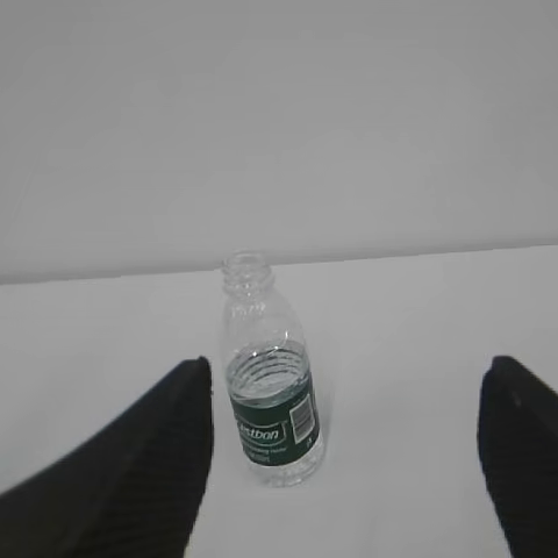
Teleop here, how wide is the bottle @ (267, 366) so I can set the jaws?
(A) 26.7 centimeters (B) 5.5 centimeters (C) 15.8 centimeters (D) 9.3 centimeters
B

